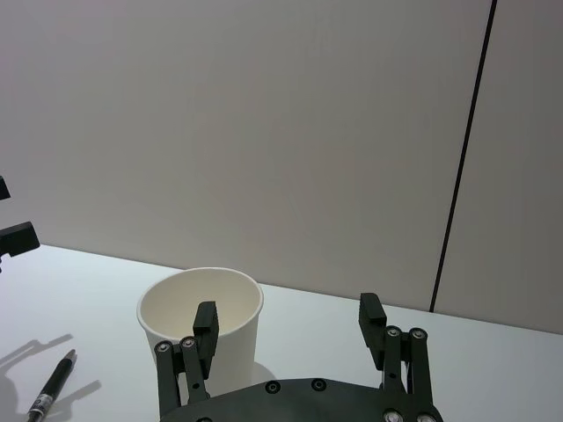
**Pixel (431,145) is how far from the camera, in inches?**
Approximately 14.0 inches.

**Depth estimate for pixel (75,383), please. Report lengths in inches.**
12.5 inches, roughly.

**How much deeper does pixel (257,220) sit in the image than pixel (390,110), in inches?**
3.5 inches.

